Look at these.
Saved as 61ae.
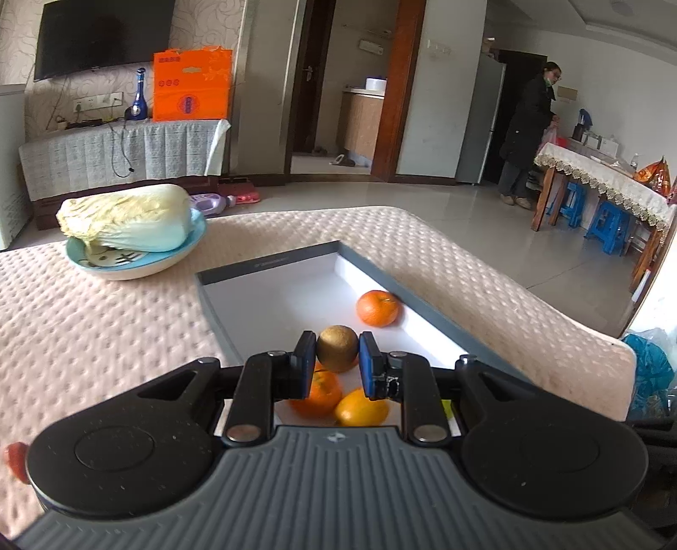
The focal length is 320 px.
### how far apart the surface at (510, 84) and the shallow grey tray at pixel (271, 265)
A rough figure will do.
Approximately 4.6 metres.

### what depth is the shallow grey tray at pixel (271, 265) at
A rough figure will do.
Approximately 0.3 metres.

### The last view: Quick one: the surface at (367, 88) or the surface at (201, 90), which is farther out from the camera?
The surface at (367, 88).

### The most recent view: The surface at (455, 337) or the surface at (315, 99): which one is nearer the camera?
The surface at (455, 337).

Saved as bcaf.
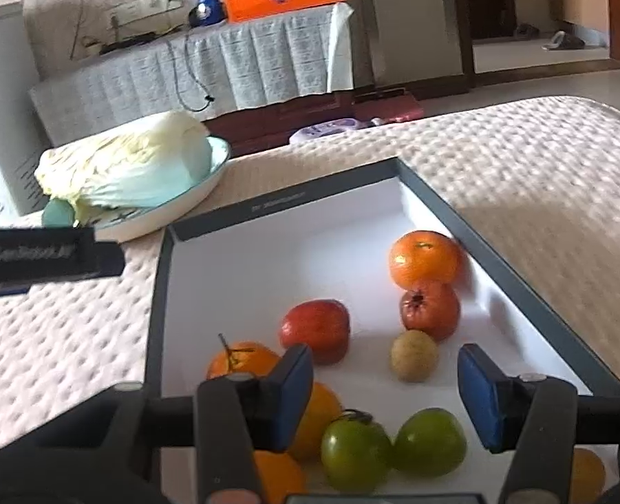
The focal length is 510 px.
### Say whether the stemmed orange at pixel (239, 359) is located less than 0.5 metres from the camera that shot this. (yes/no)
Yes.

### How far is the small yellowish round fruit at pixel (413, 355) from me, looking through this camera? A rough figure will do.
Approximately 0.2 metres.

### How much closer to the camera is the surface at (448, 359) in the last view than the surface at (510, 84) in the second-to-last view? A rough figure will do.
3.1 metres.

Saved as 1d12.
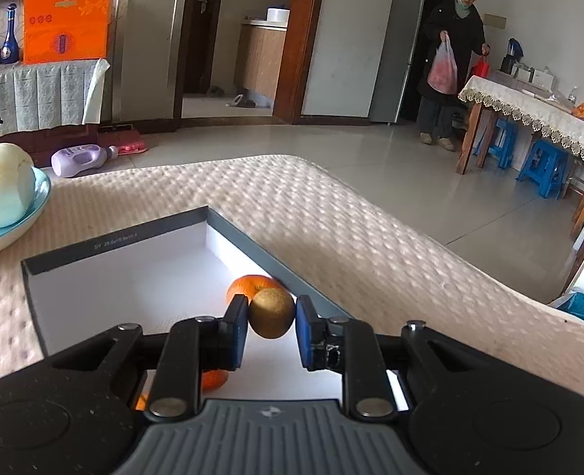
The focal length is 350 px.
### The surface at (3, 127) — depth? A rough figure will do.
Approximately 1.1 metres.

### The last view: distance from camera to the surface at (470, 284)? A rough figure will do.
Approximately 0.3 metres.

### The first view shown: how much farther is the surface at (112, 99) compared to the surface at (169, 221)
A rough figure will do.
Approximately 1.0 metres.

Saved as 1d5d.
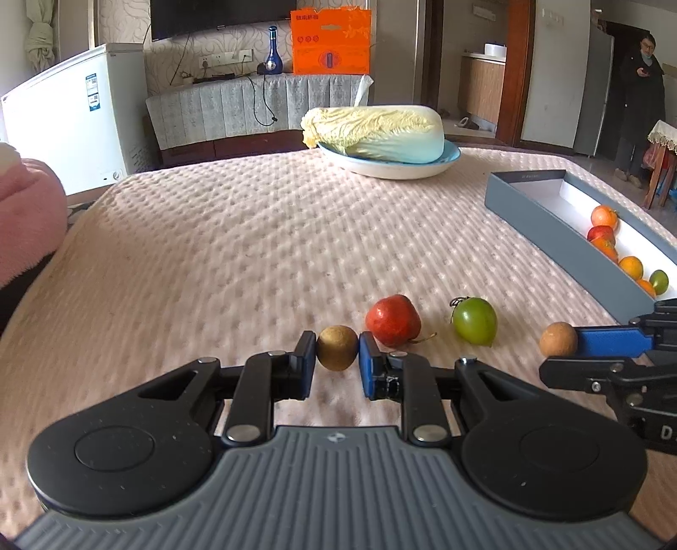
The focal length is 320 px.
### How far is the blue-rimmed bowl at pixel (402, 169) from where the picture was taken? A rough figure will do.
Approximately 0.4 metres.

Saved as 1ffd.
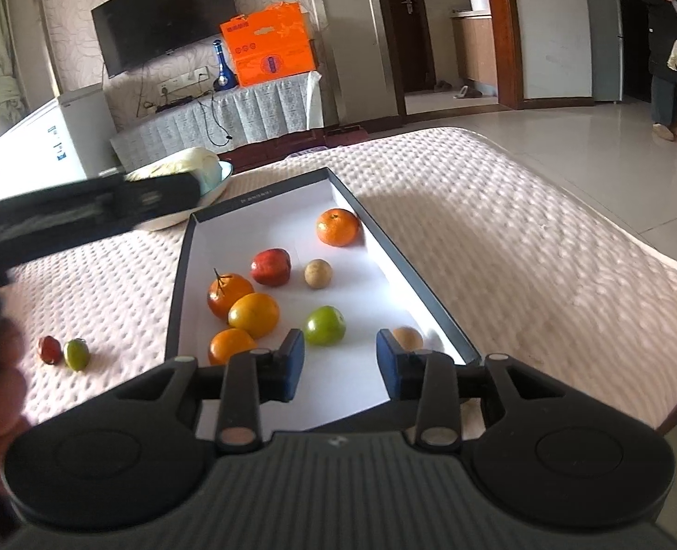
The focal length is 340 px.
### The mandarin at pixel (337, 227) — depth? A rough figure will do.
Approximately 0.3 metres.

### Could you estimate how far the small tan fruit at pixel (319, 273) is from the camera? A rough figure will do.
Approximately 0.3 metres.

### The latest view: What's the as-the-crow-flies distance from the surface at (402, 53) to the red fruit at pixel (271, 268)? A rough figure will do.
Approximately 3.4 metres.

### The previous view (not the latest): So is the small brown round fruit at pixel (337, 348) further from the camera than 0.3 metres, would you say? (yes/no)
No.

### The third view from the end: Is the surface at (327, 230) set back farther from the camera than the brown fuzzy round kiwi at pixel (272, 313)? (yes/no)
Yes.

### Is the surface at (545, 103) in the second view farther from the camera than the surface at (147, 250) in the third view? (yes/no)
Yes.

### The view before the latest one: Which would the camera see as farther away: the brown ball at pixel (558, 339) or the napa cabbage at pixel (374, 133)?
The napa cabbage.

